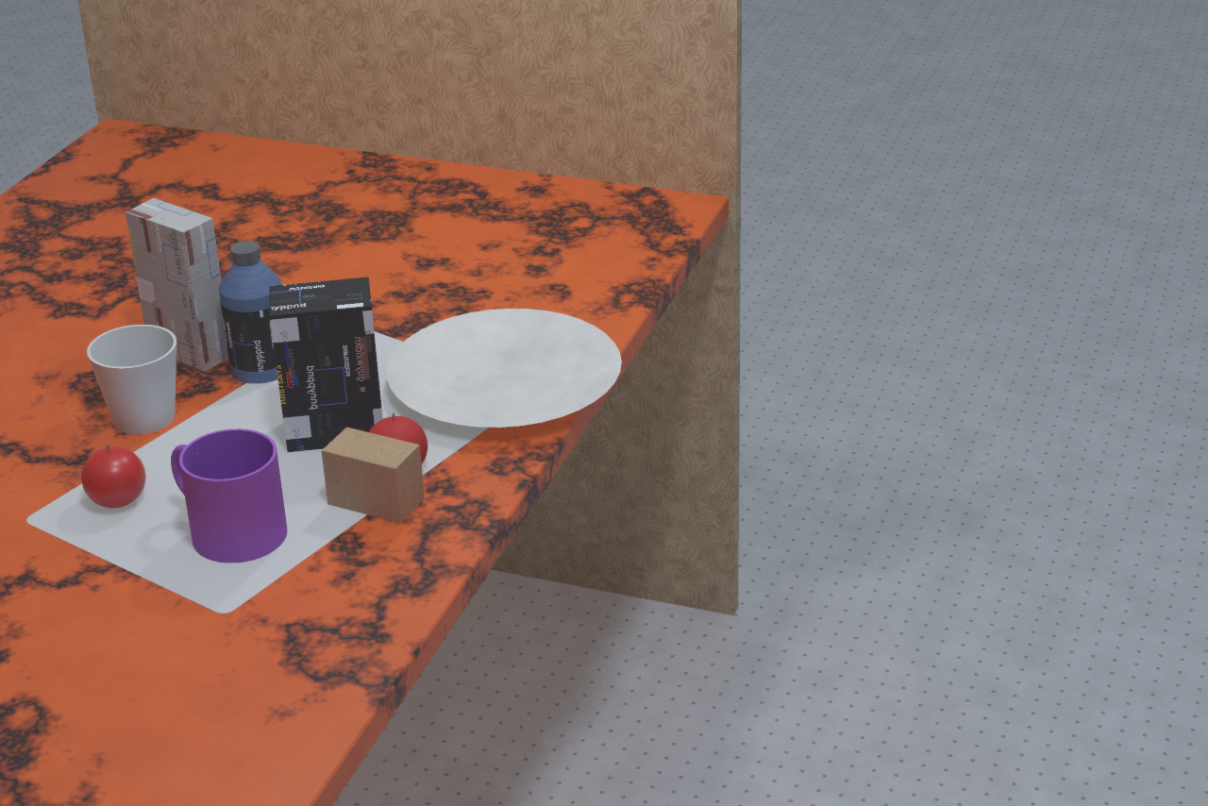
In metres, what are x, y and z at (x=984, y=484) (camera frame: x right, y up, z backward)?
(0.583, -0.125, -3.144)

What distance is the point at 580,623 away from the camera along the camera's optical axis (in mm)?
2877

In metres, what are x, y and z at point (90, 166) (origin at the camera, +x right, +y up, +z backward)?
(-0.671, 0.309, -2.681)

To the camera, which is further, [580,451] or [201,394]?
[580,451]

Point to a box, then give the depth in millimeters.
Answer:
[373,475], 1942 millimeters

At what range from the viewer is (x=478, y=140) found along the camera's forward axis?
103.50 inches

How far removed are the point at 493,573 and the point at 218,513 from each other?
1128mm

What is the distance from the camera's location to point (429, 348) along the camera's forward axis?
2.216 m

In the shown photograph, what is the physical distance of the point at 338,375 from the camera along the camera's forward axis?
80.06 inches

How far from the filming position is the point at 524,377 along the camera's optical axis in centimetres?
217.6

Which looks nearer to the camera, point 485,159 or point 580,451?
point 485,159

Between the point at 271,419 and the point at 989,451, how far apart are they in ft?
4.759

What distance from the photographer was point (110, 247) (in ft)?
8.129

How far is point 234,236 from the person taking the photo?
2.494 m

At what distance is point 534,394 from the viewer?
214.6 cm

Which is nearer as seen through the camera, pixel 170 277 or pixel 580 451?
pixel 170 277

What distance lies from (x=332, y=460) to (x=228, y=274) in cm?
30.2

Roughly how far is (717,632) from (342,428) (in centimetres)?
93.6
